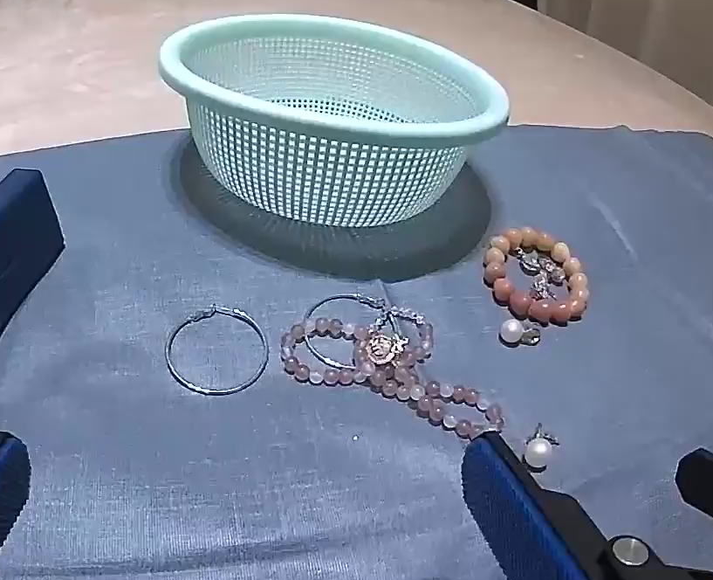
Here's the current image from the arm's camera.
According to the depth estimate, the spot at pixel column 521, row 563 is 8.6cm from the camera.
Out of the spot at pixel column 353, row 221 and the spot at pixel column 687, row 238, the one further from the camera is the spot at pixel column 687, row 238.
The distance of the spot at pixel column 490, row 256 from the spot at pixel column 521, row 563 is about 22.3cm.
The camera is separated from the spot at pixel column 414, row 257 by 29.3cm.
